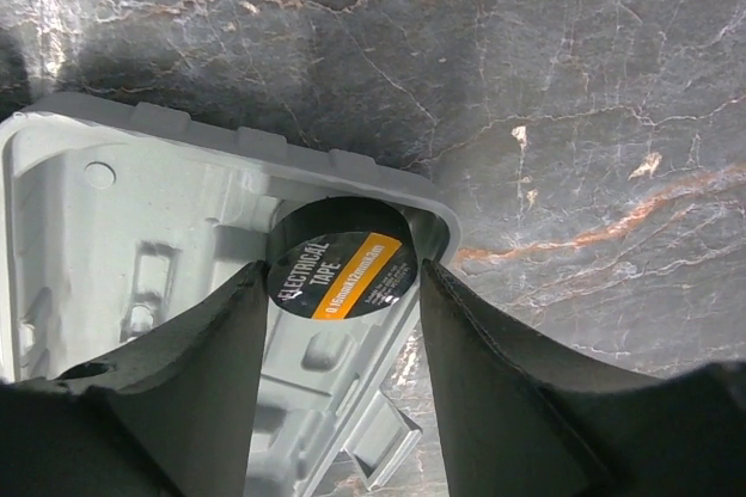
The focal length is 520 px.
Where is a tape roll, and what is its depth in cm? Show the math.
Position in the image: (342, 261)
Opposite edges: (268, 258), (416, 258)
Span in the image = 416 − 268 = 148 px
Real span ≈ 4.1 cm
Distance = focal length × real span ÷ span in the image = 520 × 4.1 ÷ 148 = 14.4 cm
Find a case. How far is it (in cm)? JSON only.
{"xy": [25, 257], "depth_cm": 14.4}
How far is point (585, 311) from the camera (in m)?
0.21
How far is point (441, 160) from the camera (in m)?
0.16
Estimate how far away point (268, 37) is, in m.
0.13
